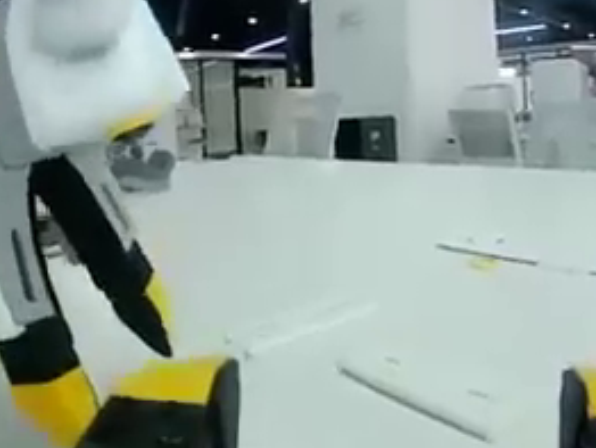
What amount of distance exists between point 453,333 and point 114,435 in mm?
239

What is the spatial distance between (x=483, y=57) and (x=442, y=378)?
3.46 meters

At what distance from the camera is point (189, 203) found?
814mm

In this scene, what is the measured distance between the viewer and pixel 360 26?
3134 mm

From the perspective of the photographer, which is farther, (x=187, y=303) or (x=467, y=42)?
(x=467, y=42)

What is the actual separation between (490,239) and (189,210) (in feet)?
1.59

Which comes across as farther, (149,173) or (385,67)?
(385,67)

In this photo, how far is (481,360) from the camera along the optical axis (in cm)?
24.4

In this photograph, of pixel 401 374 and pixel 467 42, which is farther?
pixel 467 42

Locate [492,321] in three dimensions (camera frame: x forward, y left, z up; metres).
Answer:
(0.283, -0.120, -0.066)

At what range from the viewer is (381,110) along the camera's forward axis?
313.3cm

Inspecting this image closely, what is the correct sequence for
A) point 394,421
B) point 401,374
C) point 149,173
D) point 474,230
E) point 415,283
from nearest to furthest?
point 394,421 → point 401,374 → point 415,283 → point 474,230 → point 149,173

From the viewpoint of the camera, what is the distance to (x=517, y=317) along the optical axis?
0.28m

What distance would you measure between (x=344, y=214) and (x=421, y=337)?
1.165 feet

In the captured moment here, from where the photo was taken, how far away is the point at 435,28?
2906 mm

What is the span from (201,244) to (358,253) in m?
0.19

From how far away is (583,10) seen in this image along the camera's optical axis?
158.08 inches

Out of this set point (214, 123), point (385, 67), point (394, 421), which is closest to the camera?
point (394, 421)

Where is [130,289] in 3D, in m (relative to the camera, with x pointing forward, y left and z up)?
(0.247, 0.091, -0.037)

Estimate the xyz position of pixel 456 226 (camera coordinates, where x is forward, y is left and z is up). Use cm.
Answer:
(51.9, -17.7, -0.5)

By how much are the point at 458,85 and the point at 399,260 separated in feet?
9.86

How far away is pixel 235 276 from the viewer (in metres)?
0.43

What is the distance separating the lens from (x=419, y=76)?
114.15 inches
